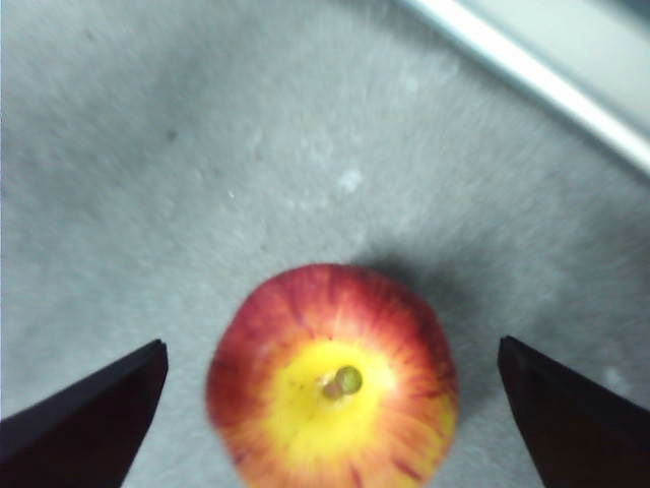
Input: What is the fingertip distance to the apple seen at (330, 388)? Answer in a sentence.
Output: The Euclidean distance from the gripper fingertips to the apple seen at (330, 388) is 0.5 inches.
